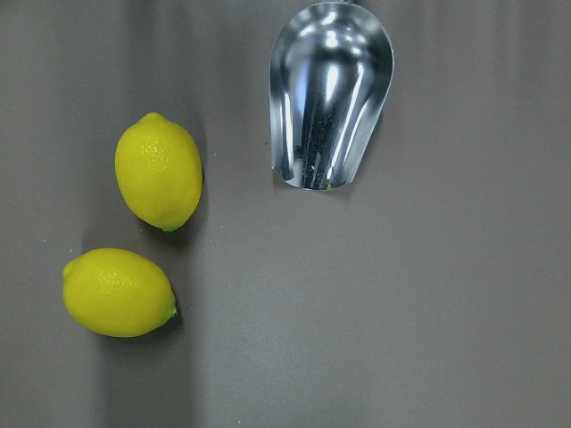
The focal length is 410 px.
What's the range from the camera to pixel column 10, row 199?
0.362 metres
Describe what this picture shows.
Two yellow lemons and a shiny metal scoop lie on a plain grey surface.
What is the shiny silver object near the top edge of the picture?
It is a metal scoop.
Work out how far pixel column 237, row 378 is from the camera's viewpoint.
0.380 metres
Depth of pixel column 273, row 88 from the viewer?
0.339 metres
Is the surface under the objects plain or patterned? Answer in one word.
Plain
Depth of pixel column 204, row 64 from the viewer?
0.358 metres
